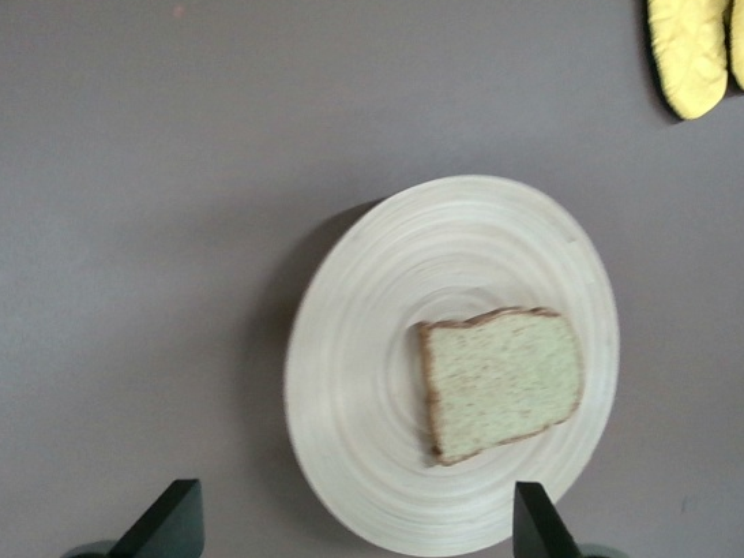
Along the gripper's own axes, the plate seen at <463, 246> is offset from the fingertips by 7 cm to the right, 9 cm up and 27 cm forward.
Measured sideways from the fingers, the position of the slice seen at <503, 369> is 10 cm to the right.
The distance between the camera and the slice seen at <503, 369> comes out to 44 cm.
